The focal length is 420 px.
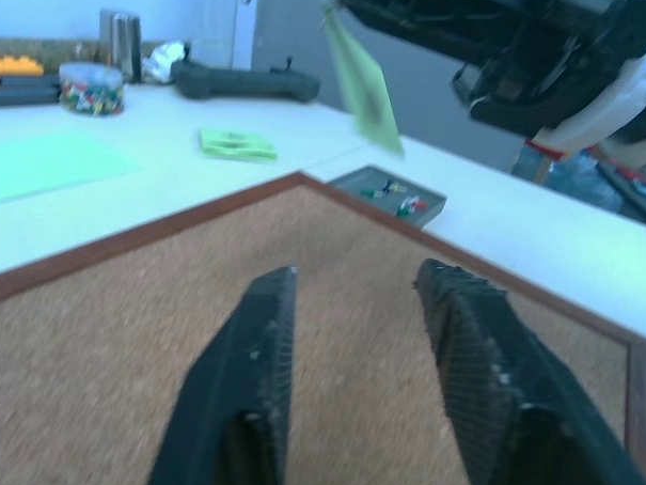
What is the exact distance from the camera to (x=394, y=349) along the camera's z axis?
21.6 cm

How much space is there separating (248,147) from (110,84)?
0.165m

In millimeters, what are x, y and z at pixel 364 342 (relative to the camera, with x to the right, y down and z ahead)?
(21, 51, 217)

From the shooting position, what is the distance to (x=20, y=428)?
0.147m

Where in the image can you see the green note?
(363, 88)

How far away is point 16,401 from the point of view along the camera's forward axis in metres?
0.155

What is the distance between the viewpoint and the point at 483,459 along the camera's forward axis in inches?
2.52

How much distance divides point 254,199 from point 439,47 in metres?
0.215

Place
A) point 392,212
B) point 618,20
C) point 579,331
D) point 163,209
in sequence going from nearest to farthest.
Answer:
point 618,20, point 579,331, point 163,209, point 392,212

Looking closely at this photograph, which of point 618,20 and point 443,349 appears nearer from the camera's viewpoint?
point 443,349

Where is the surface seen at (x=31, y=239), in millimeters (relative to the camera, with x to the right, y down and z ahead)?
(-172, -2, 248)

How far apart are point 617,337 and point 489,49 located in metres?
0.221

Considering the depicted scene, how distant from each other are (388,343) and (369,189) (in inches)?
8.25

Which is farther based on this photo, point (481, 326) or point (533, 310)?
point (533, 310)

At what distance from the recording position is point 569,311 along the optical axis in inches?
10.80

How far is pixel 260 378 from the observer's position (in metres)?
0.059

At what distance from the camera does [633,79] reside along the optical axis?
0.126 meters

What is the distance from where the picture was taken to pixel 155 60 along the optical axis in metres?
0.626
